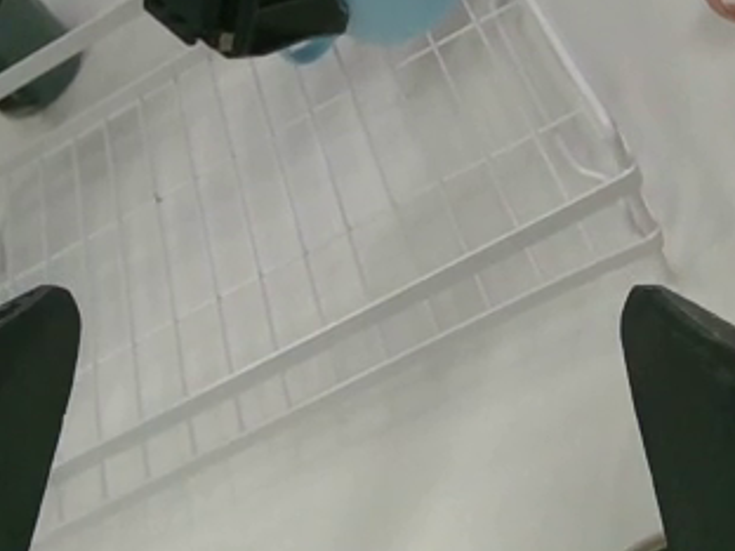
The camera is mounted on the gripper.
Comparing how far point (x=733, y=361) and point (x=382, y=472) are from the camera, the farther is point (x=382, y=472).
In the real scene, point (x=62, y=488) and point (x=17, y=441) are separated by 431 millimetres, point to point.
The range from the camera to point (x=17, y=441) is 126 millimetres.
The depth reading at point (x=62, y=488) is 528 millimetres.
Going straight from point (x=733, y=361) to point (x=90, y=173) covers 582 millimetres.
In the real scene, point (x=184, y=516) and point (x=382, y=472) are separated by 111 millimetres, point to point.
